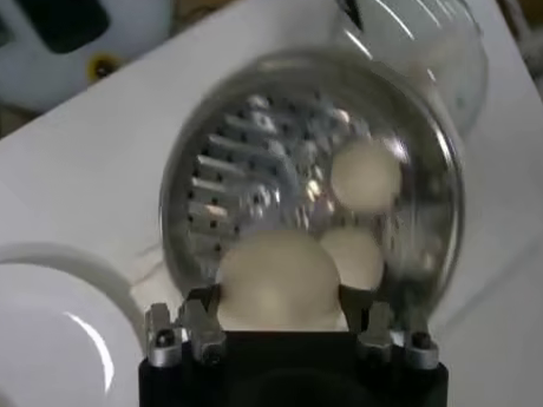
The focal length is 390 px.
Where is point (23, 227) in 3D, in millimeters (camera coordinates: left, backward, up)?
(307, -465, -29)

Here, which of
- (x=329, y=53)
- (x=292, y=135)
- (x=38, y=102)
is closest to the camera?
(x=329, y=53)

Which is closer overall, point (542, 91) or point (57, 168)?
point (57, 168)

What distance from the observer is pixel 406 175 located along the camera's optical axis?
44.4cm

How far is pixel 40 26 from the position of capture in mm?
877

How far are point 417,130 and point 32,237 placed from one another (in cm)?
46.6

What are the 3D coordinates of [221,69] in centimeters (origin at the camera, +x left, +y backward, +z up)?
(7.0, -53.5, 18.7)

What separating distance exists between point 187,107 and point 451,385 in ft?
1.75

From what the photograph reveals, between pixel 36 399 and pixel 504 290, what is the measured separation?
0.71 metres

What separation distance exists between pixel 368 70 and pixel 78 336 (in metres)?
0.46

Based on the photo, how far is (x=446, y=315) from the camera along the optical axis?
25.38 inches

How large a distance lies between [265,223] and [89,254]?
24.6 centimetres

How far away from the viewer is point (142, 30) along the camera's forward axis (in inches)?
38.45

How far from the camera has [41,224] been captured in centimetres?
47.1

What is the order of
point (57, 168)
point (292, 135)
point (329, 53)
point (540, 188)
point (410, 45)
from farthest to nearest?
point (540, 188) > point (410, 45) > point (57, 168) > point (292, 135) > point (329, 53)

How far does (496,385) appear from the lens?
510 mm

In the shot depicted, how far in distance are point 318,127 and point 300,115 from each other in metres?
0.02

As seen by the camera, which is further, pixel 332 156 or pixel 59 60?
pixel 59 60

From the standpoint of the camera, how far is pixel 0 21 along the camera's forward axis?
0.88 metres

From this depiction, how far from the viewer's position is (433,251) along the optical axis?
40.3 centimetres

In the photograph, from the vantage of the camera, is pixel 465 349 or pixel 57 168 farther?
pixel 465 349

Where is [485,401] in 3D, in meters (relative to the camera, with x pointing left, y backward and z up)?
(-0.273, -0.497, -0.253)

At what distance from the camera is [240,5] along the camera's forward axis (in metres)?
0.54
